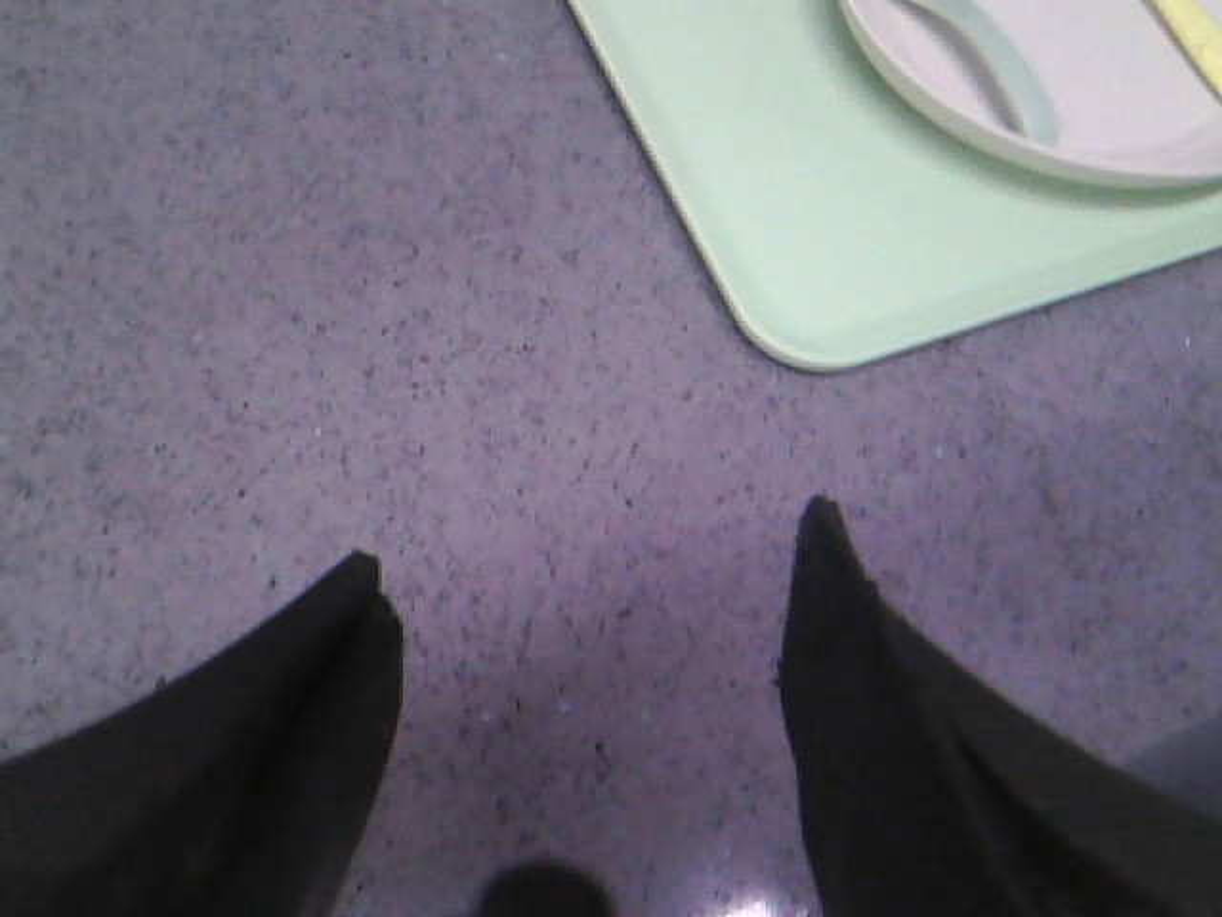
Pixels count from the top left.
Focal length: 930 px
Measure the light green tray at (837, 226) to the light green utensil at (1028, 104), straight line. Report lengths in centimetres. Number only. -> 11.4
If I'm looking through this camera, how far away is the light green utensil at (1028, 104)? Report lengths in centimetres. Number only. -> 40.4
